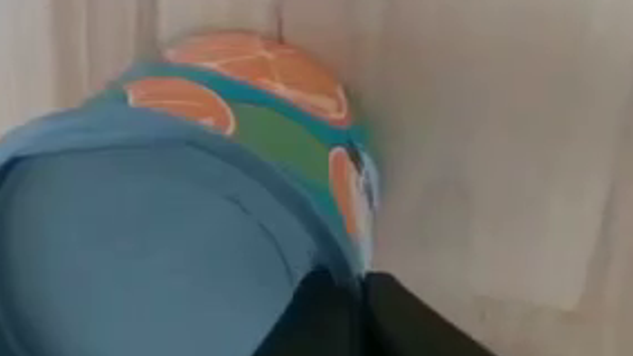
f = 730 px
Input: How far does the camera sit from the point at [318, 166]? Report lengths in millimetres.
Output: That's 111 mm.
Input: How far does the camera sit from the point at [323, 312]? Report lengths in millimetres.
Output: That's 87 mm.
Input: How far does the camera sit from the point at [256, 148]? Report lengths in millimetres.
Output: That's 103 mm.
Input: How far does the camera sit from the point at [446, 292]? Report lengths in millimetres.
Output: That's 156 mm.
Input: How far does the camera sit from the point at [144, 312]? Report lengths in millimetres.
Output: That's 116 mm.
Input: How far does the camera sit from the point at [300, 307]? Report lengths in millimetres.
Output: That's 89 mm.
